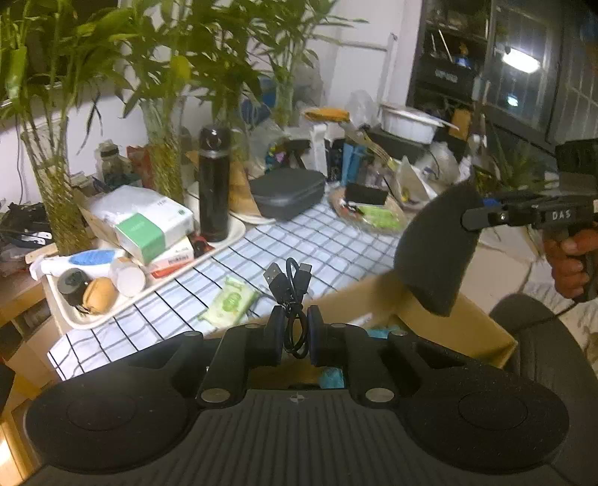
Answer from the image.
What's the depth to point (507,237)? Answer in a sentence.

It's 116.1 centimetres away.

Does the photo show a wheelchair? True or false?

false

If I'm looking through this camera, how far away is point (133,233)? Answer in a sentence.

The camera is 42.6 centimetres from point (133,233).

At which pixel can you see the black-and-white checked cloth, and how far away, in cm?

(299,243), 60.9 centimetres

